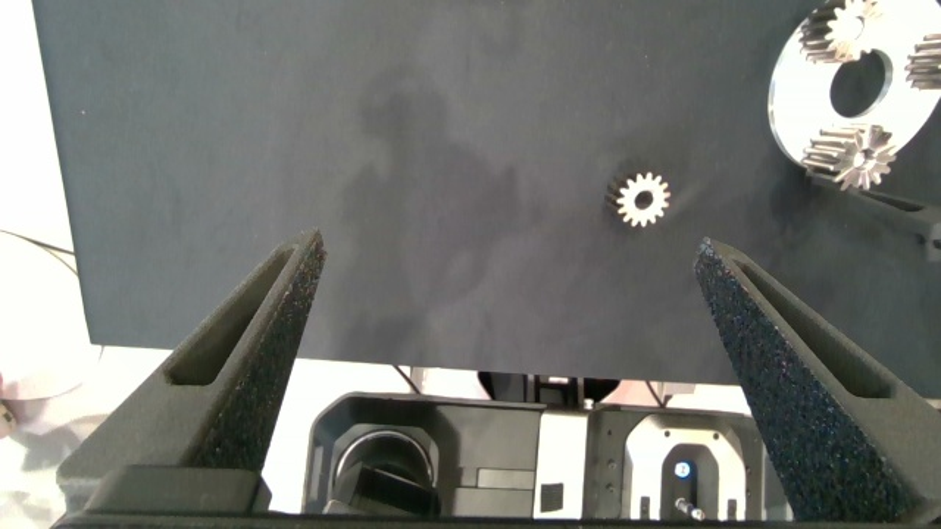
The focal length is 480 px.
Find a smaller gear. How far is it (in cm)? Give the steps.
Pixel: (638, 193)
Opposite edges: (610, 206), (669, 194)
Apparent size = sqrt((669 - 610)^2 + (206 - 194)^2) = 60 px
True size: about 4.5 cm
Distance = focal length * true size / apparent size = 480 * 4.5 / 60 = 36.0 cm
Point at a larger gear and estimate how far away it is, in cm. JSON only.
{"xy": [834, 43], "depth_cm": 32.8}
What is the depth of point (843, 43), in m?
0.328
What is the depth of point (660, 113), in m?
0.367
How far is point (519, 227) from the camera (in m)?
0.389
